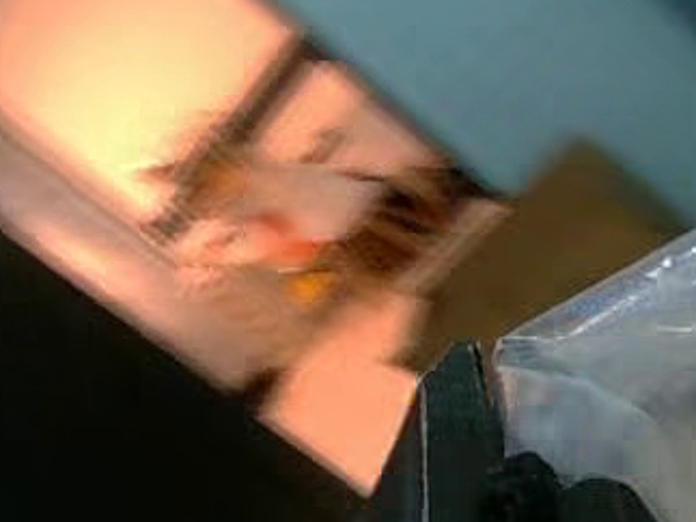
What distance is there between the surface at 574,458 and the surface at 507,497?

1.3 cm

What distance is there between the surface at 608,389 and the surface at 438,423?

2.3 cm

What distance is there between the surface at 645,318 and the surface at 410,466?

3.6 cm

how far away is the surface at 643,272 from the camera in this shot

10.8 cm

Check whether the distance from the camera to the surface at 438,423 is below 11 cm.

Yes

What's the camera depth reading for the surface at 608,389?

9.8 cm

